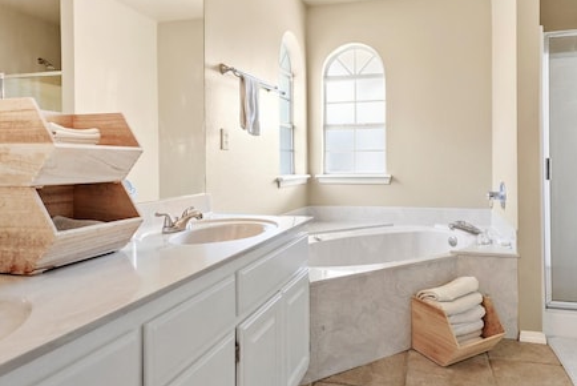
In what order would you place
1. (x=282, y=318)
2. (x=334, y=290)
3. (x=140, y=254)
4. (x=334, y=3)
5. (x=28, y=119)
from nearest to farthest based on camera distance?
(x=28, y=119), (x=140, y=254), (x=282, y=318), (x=334, y=290), (x=334, y=3)

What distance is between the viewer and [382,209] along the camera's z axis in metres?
3.46

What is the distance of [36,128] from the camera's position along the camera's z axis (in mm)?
977

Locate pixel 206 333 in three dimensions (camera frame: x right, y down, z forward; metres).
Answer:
(-0.20, 0.35, 1.07)

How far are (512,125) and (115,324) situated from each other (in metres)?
2.39

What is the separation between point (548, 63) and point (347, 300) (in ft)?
6.10

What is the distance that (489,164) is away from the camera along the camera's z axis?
3.15m

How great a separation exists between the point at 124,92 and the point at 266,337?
1048 mm

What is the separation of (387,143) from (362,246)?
1023 mm

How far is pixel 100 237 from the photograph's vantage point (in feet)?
3.59

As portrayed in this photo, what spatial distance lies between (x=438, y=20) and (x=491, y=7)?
0.43 meters

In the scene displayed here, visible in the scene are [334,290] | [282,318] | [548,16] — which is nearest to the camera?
[282,318]

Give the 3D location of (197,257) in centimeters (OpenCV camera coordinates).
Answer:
(-24, 17, 114)

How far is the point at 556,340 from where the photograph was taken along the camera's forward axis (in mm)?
2207

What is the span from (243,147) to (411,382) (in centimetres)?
160

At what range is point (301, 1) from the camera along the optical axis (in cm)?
341

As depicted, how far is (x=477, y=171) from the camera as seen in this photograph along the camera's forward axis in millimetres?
3178

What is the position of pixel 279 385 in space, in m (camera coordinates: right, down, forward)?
(-0.02, 0.68, 1.51)

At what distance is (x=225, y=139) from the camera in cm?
235

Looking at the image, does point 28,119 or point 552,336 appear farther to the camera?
point 552,336

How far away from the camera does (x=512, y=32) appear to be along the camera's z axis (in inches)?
88.3

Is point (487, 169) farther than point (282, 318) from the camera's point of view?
Yes

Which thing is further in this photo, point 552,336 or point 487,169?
point 487,169
